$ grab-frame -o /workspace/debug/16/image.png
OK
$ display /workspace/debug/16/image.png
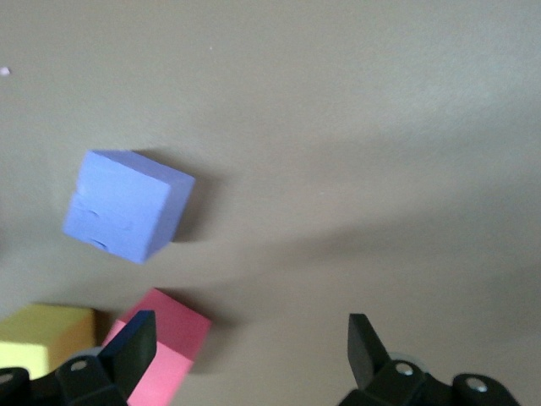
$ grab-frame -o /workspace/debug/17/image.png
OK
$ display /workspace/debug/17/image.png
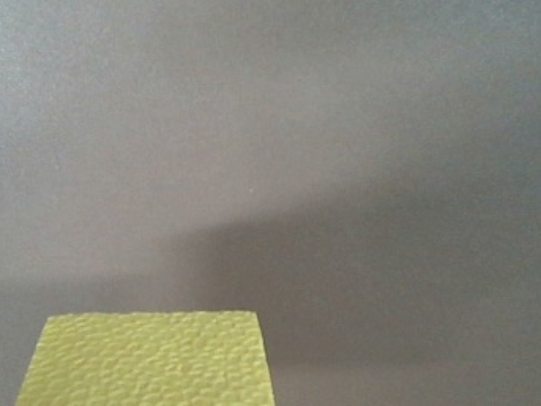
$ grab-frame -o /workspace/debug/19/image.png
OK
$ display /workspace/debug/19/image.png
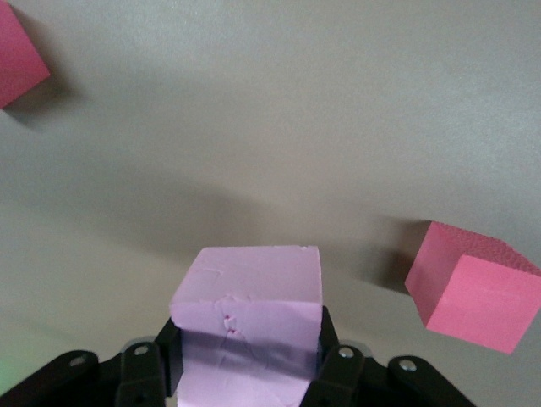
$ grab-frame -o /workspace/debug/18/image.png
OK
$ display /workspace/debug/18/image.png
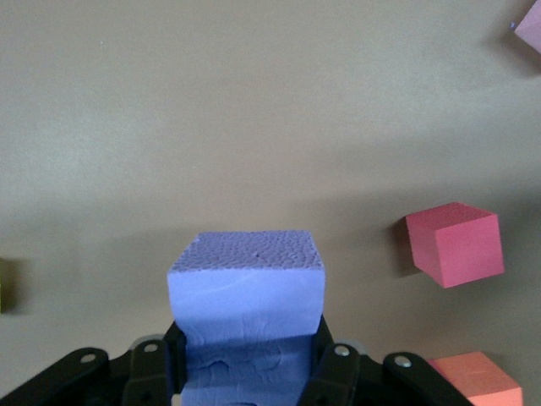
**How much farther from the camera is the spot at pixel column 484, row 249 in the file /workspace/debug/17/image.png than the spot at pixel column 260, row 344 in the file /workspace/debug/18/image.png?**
127mm.

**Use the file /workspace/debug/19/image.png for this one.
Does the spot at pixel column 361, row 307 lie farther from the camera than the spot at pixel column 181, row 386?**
Yes.

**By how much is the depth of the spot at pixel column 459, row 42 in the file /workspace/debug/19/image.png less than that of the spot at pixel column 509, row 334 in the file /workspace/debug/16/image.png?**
58mm.

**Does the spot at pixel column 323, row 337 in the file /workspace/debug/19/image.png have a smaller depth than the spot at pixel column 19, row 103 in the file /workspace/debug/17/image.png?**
Yes.

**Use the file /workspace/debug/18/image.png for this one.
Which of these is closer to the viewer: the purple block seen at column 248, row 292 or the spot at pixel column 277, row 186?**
The purple block seen at column 248, row 292.

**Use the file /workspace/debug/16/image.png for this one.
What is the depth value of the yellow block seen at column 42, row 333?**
Approximately 250mm.

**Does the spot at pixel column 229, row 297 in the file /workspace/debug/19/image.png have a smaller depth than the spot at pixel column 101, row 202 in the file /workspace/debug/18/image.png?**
Yes.

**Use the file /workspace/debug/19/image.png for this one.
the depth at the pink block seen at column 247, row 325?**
Approximately 126mm.

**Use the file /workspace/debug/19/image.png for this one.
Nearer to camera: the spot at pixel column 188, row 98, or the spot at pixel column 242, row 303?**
The spot at pixel column 242, row 303.

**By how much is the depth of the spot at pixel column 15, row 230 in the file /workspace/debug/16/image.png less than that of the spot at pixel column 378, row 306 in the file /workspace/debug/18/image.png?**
88mm.

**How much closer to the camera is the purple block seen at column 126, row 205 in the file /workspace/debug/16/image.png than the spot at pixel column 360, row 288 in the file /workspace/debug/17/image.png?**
44mm.

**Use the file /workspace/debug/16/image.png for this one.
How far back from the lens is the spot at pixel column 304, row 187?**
Approximately 267mm.

